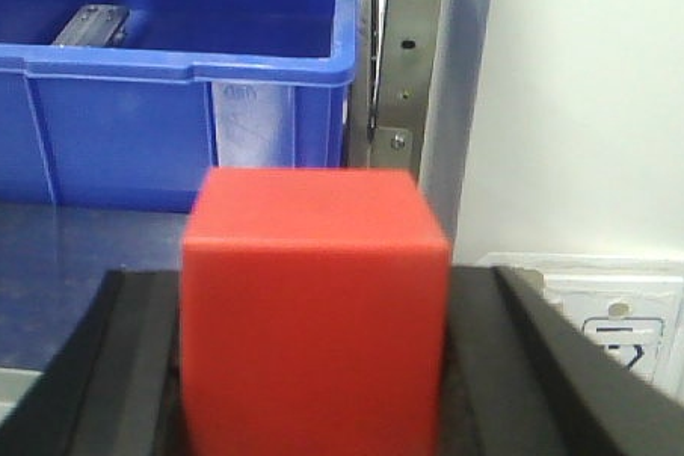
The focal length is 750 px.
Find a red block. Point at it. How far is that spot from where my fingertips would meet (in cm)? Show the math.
Where the fingertips would meet: pixel (302, 305), depth ~ 12.0 cm
Red block: pixel (314, 269), depth ~ 8.7 cm
Ahead = object depth - fingertip depth = 8.7 - 12.0 = -3.3 cm
Right of the fingertips ~ 0.1 cm
Down from the fingertips ~ -1.2 cm
Total distance = sqrt(ahead**2 + right**2 + down**2) = sqrt((-3.3)**2 + 0.1**2 + (-1.2)**2) = 3.5 cm
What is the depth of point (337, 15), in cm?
60.8
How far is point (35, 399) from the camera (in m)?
0.086
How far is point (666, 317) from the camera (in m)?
0.869
